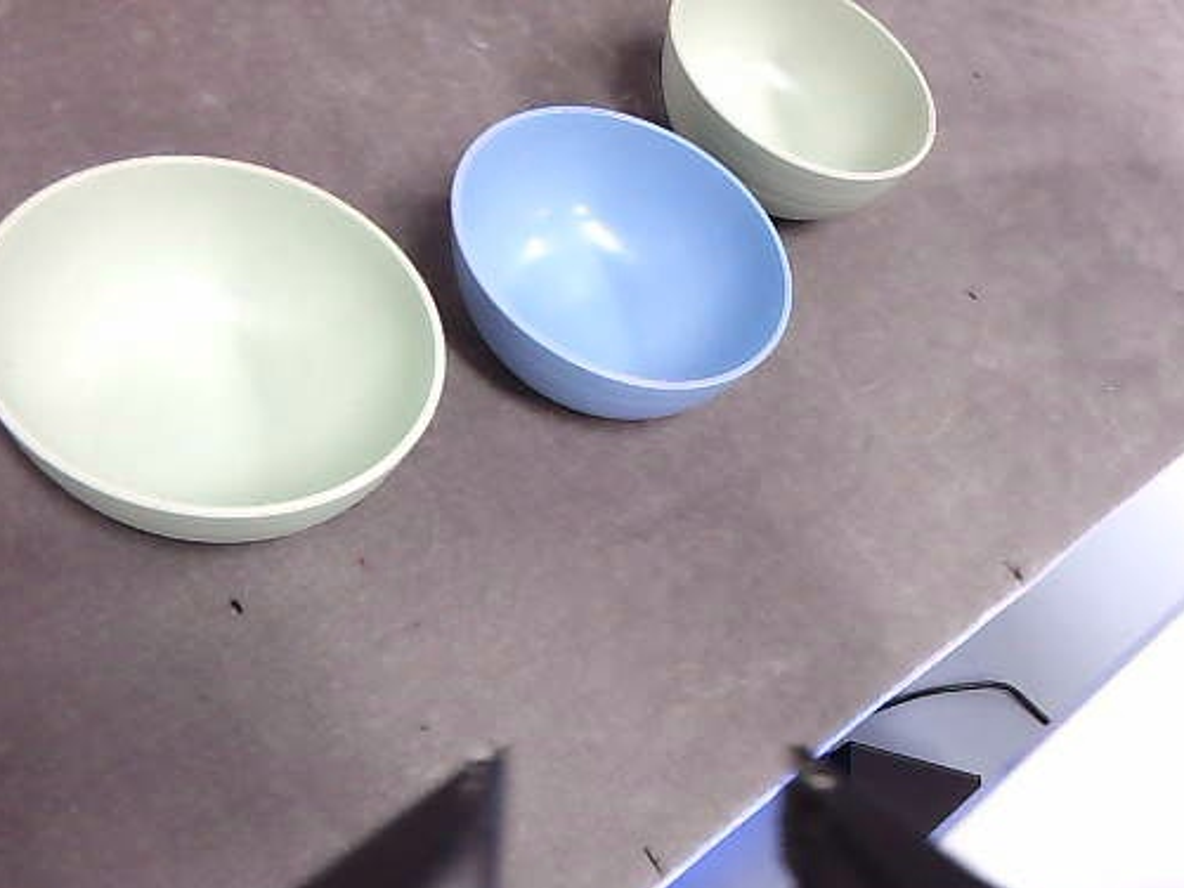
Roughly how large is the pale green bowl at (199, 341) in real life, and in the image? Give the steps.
Physical size ≈ 13.9 cm
Edges: (49, 187), (358, 496)
Apparent size = sqrt((358 - 49)^2 + (496 - 187)^2) = 437 px
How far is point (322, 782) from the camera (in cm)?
33.2
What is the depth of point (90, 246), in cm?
34.6
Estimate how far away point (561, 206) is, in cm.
45.8
